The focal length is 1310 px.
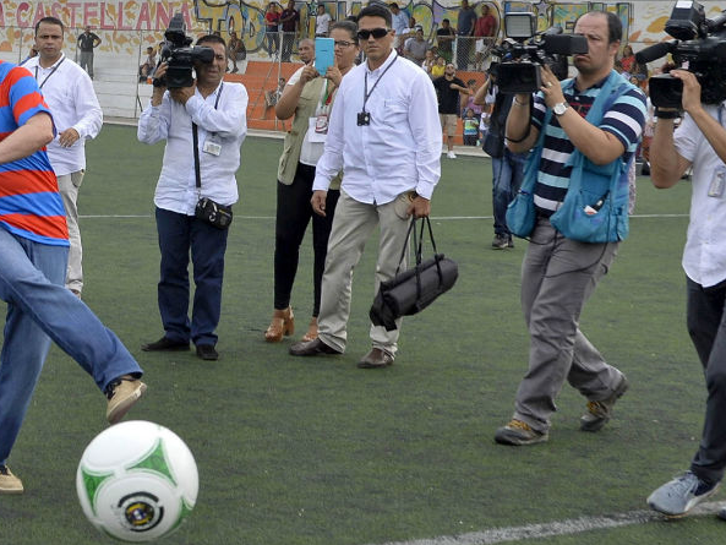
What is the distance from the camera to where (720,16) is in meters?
5.13

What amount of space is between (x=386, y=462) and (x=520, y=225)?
4.22 feet

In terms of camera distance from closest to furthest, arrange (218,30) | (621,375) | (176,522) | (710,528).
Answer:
(176,522)
(710,528)
(621,375)
(218,30)

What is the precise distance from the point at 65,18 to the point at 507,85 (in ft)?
139

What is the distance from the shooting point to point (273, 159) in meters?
24.7

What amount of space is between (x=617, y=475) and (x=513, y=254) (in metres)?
7.52

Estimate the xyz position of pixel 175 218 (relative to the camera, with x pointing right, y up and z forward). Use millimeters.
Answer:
(-1140, 328, 7900)

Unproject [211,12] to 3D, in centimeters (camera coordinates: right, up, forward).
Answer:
(-486, 832, 4159)

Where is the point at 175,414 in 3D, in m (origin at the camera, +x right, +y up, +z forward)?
(-0.93, -0.71, 6.47)

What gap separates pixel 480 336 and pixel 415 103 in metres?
1.96

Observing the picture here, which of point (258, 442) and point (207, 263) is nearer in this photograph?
point (258, 442)

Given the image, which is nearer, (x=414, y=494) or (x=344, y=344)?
(x=414, y=494)

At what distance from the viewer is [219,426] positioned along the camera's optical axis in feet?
20.5

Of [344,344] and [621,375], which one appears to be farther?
[344,344]

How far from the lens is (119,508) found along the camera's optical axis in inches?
158

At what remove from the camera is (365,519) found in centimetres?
497

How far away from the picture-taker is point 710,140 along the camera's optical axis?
4922mm

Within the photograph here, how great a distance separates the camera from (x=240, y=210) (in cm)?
1595

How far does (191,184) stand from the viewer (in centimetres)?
785

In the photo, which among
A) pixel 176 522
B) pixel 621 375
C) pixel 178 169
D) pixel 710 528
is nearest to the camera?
pixel 176 522

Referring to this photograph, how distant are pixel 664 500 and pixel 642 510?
169 millimetres

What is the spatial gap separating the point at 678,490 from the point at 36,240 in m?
2.67

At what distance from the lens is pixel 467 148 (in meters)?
31.0
